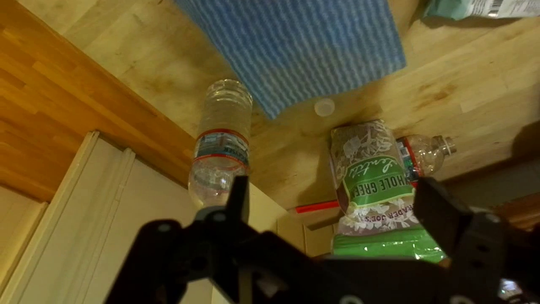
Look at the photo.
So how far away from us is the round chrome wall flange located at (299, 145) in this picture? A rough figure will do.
not in this picture

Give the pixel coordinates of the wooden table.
(455, 97)

